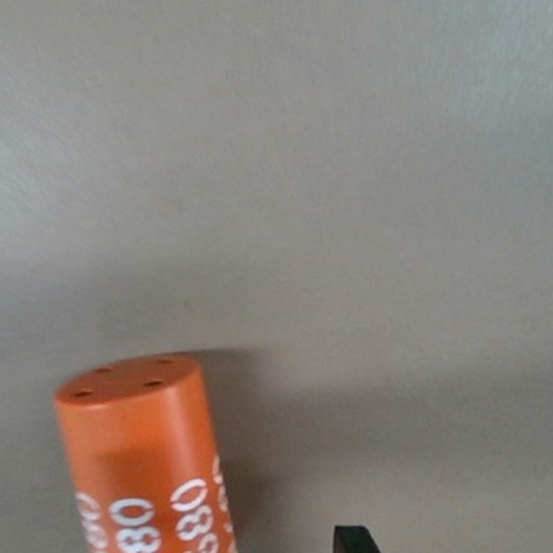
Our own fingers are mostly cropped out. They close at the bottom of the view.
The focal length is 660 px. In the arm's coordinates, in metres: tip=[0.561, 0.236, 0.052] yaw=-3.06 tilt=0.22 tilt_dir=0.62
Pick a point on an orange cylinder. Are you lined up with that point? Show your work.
Orange cylinder: at (147, 511)
Spot straight below the gripper: (165, 492)
Gap right in the picture ~ -0.005 m
Gap up in the picture ~ -0.006 m
Picture right, in the arm's axes = (cos(yaw), sin(yaw)) = (cos(-3.06), sin(-3.06)) = (-0.997, -0.082)
Picture up, in the arm's axes = (-sin(yaw), cos(yaw)) = (0.082, -0.997)
Move = gap right * picture right + gap up * picture up = -0.005 * (-0.997, -0.082) + (-0.006) * (0.082, -0.997) = (0.004, 0.006) m
Target = tip + move = (0.561, 0.236) + (0.004, 0.006) = (0.565, 0.242) m
Distance to move = sqrt(0.004**2 + 0.006**2) = 0.007 m
Lined up (within 0.02 m)? 0.007 < 0.02, so yes
